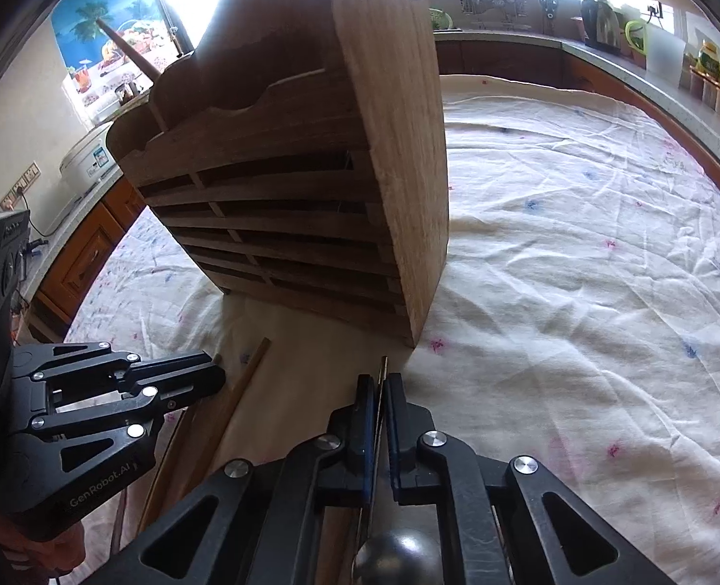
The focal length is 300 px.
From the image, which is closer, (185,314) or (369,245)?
(369,245)

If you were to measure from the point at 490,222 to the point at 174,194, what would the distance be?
0.568ft

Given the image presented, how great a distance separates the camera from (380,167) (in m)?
0.067

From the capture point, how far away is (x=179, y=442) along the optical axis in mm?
130

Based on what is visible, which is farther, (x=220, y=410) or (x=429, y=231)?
(x=220, y=410)

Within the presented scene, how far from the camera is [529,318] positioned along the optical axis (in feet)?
0.410

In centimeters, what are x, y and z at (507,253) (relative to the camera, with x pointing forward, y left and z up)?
(15.1, -8.2, 2.3)

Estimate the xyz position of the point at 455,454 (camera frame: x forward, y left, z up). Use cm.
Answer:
(6.6, -2.4, -4.2)

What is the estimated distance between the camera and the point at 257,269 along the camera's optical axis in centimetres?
13.6

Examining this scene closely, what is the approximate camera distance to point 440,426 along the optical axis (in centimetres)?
10.9

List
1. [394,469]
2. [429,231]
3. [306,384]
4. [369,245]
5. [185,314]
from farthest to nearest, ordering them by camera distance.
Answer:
[185,314], [306,384], [429,231], [369,245], [394,469]

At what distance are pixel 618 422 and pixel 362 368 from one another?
122 millimetres

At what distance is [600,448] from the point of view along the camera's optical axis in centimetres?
7.9

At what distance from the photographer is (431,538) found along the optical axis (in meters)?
0.082

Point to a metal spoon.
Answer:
(398, 566)

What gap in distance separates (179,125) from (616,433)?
0.203 meters

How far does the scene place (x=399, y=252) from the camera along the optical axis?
9.0cm

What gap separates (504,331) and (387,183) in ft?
0.302
